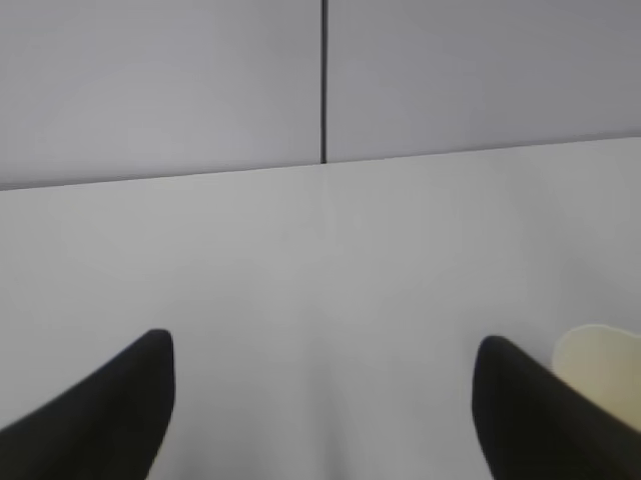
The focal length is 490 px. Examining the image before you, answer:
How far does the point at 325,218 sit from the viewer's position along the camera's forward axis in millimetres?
484

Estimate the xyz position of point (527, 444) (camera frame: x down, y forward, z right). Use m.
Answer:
(0.038, 0.087, 0.036)

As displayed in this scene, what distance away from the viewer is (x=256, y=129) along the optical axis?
0.54 meters

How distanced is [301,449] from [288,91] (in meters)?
0.35

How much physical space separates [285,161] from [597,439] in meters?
0.51

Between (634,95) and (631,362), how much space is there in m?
0.42

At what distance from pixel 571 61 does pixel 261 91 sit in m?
0.34

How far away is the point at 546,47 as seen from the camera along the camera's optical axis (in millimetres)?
525

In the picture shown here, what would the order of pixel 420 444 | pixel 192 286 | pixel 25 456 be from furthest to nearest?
pixel 192 286 → pixel 420 444 → pixel 25 456

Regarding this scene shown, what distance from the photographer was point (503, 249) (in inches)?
17.55

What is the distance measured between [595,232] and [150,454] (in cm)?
46.8

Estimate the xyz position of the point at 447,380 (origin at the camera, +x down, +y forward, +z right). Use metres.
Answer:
(0.109, 0.342, 0.088)

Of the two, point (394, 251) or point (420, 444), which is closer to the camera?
point (420, 444)

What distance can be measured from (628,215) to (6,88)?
0.61 meters

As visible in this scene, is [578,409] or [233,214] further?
[233,214]

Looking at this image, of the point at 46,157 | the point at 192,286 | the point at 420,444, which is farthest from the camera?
the point at 46,157

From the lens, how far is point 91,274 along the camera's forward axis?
0.43m

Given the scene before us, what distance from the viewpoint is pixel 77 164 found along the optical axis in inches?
20.97

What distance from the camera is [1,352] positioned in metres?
0.36

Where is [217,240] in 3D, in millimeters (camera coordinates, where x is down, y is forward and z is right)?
(16, 461, -96)

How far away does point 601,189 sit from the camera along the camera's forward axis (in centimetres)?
51.6

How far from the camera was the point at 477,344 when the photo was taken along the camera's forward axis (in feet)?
1.20

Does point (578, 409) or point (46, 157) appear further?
point (46, 157)
